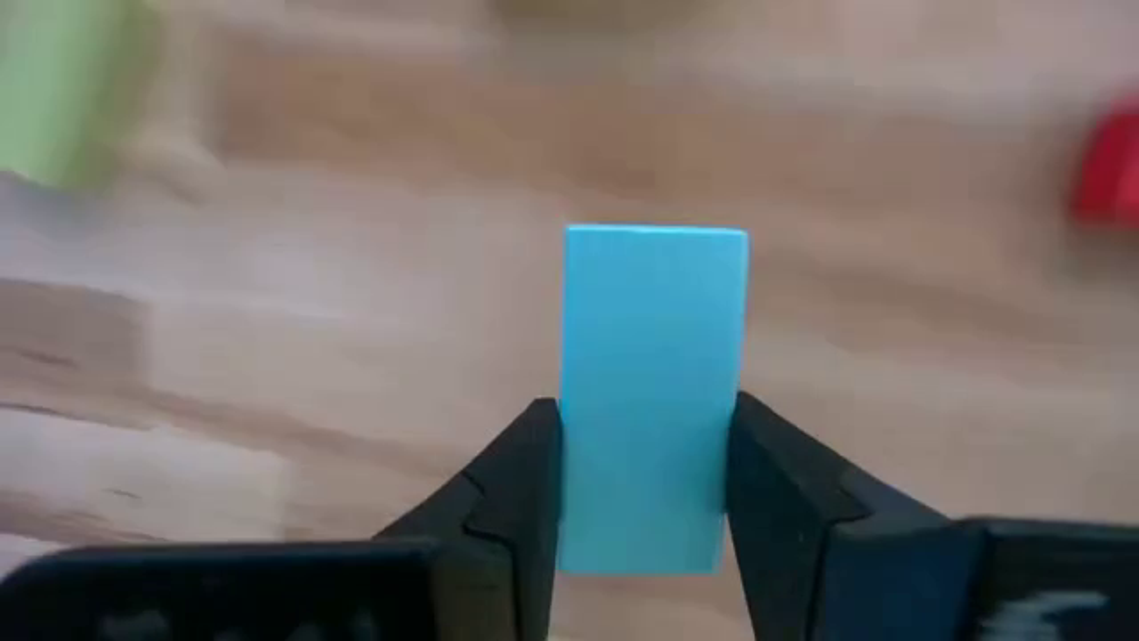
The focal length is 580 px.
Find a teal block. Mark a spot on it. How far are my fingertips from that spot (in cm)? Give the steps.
Where the fingertips would meet: at (636, 419), depth ≈ 10.9 cm
Teal block: at (654, 303), depth ≈ 9.1 cm
Ahead = object depth - fingertip depth = 9.1 - 10.9 = -1.8 cm
Right of the fingertips ≈ 0.1 cm
Down from the fingertips ≈ -2.1 cm
Total distance = √(ahead² + right² + down²) = √((-1.8)² + 0.1² + (-2.1)²) = 2.8 cm
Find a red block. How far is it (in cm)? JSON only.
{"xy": [1106, 203], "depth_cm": 13.6}
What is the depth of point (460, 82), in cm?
16.4
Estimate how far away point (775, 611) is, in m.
0.071
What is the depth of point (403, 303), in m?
0.173
